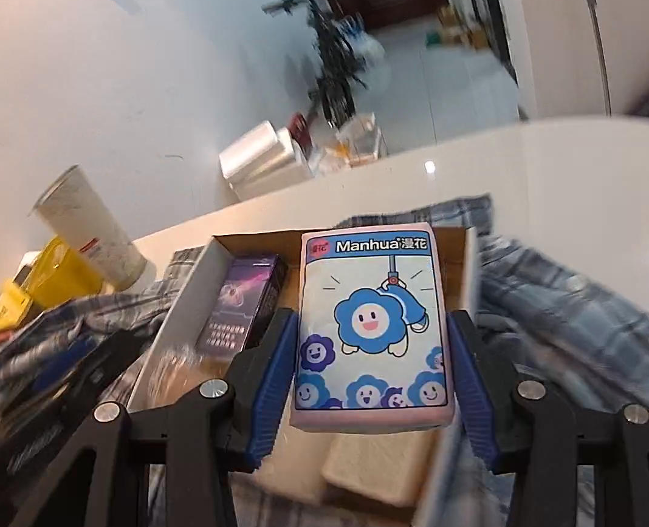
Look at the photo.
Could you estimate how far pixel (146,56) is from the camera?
about 104.7 cm

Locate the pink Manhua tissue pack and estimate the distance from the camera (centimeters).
(369,326), 11.2 cm

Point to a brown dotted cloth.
I can't find the brown dotted cloth in this picture.

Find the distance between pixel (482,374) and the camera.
about 8.0 cm

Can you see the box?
yes

